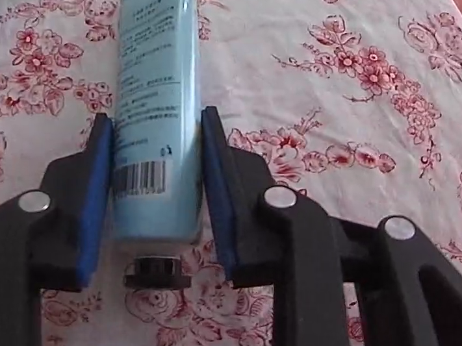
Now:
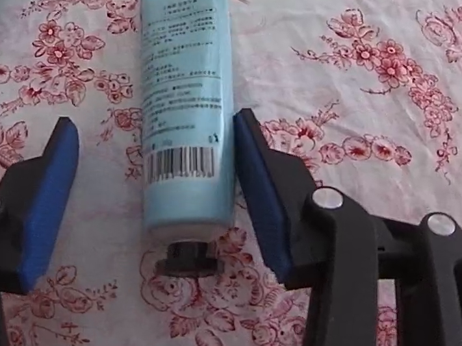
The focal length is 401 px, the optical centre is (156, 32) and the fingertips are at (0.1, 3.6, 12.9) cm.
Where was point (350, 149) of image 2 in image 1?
[333, 157]
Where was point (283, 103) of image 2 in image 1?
[263, 113]
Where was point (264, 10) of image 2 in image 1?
[244, 17]
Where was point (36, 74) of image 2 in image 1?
[14, 84]
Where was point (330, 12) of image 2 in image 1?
[311, 18]
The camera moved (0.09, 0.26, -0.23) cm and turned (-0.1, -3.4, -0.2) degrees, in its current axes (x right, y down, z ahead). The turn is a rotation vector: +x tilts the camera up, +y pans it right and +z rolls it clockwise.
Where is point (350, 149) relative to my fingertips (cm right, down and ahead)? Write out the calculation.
Same point in image 1: (333, 157)
Lens distortion: too large to triangulate
Depth ≈ 11.7 cm
Right of the camera ≈ 6.4 cm
Down from the camera ≈ 3.9 cm
From the fingertips = (right, down, depth) − fingertips = (6.4, 3.9, 11.7) − (0.1, 3.6, 12.9) = (6.3, 0.3, -1.2) cm
Would the fingertips close on that exact spot? no
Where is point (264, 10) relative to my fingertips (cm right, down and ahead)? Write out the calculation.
Same point in image 1: (244, 17)
Lens distortion: small
With the camera's turn undone = (244, 17) rotated by (0.1, 3.4, 0.2) degrees = (269, 16)
Shift in y = 16 − 10 = 6 px, too small to triangulate
Depth ≈ 15.7 cm
Right of the camera = (x − centre x) × depth / focal length = (264 − 156) × 15.7 / 401 = 4.2 cm
Down from the camera = (y − centre y) × depth / focal length = (10 − 32) × 15.7 / 401 = -0.9 cm
From the fingertips = (right, down, depth) − fingertips = (4.2, -0.9, 15.7) − (0.1, 3.6, 12.9) = (4.1, -4.5, 2.8) cm
Would the fingertips close on that exact spot? no
